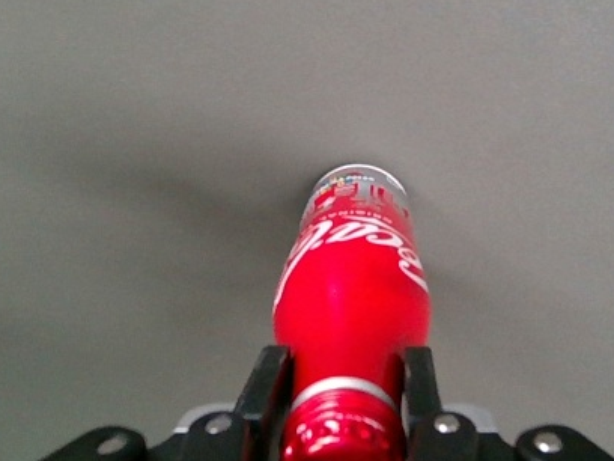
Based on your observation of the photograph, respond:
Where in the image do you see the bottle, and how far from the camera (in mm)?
(352, 274), 168 mm

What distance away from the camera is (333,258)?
17.5 centimetres

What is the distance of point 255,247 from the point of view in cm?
30.5

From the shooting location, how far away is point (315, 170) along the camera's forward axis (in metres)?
0.289

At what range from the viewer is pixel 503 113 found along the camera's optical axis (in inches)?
10.64

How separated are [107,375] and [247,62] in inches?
7.42

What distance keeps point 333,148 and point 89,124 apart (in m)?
0.119

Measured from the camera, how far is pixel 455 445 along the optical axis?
0.336 ft

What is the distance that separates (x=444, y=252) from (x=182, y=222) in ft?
0.442

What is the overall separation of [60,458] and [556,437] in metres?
0.087

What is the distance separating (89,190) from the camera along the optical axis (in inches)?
11.94

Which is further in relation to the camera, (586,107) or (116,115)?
(116,115)

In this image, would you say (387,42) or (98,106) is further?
(98,106)

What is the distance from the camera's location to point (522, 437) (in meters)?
0.103

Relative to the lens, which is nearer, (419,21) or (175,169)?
(419,21)

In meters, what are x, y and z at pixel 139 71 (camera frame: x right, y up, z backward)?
(-0.079, 0.076, -0.281)

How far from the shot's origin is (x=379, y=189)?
0.247 meters

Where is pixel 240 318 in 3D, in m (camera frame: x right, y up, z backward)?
(-0.035, -0.046, -0.320)
